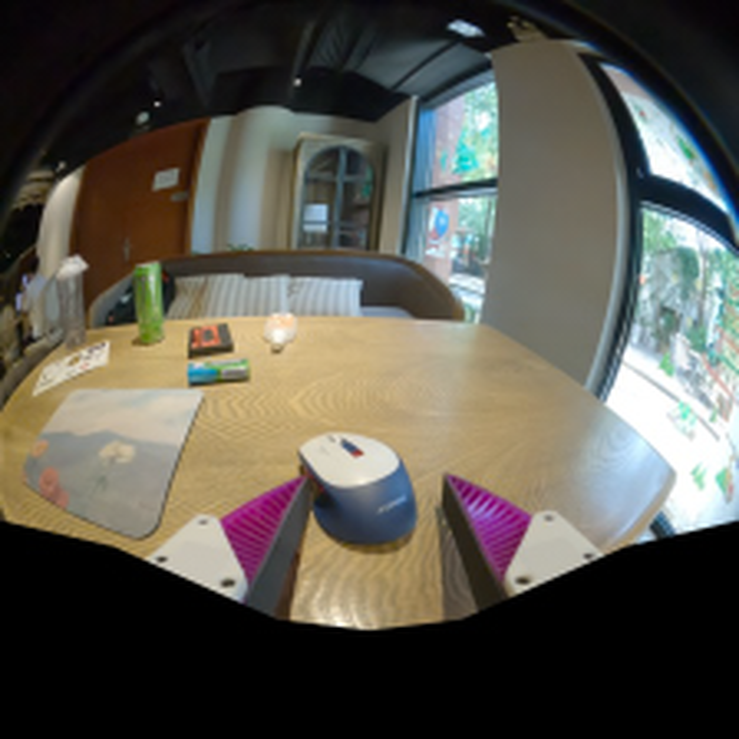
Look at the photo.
camera range to the spot at (394,499): 0.16 m
depth excess of the spot at (351,163) over the spot at (225,275): 0.97 m
larger camera distance the spot at (536,229) or the spot at (423,179): The spot at (423,179)
distance from the spot at (394,499) to the spot at (225,275): 1.46 m
estimated 3D distance, the spot at (351,163) to the spot at (423,179): 0.78 m
sensor-to-spot at (321,173) distance: 2.20 m
Euclidean distance the spot at (183,367) to the spot at (321,173): 2.58 m
range to the spot at (183,367): 0.36 m
